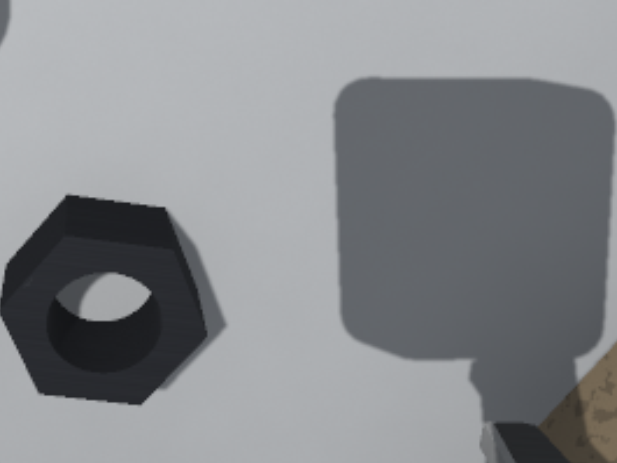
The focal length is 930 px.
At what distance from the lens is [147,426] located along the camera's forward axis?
0.637 feet

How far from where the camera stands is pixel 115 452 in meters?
0.195

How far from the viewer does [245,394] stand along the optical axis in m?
0.196

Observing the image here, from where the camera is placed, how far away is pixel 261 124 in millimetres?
170

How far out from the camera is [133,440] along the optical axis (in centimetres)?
19.5

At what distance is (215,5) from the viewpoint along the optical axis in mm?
158
